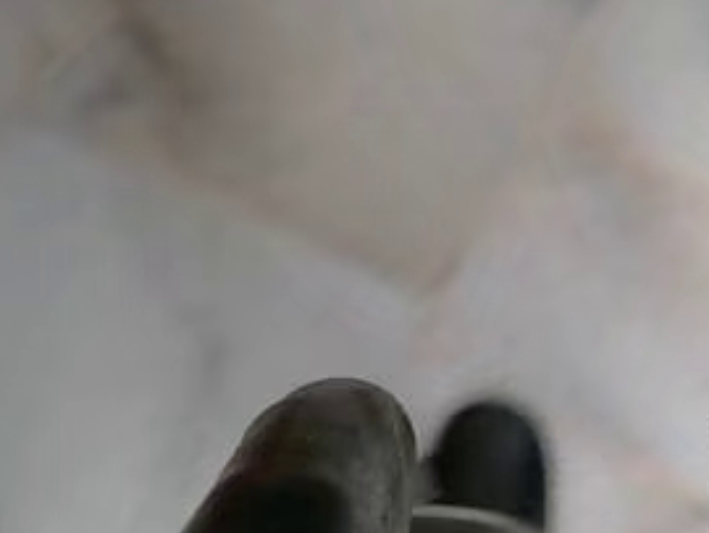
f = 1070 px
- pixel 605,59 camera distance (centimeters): 61.3
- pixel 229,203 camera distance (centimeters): 63.1
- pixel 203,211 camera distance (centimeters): 63.3
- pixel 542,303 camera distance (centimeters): 60.9
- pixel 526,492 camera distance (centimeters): 57.8
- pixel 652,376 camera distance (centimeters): 60.1
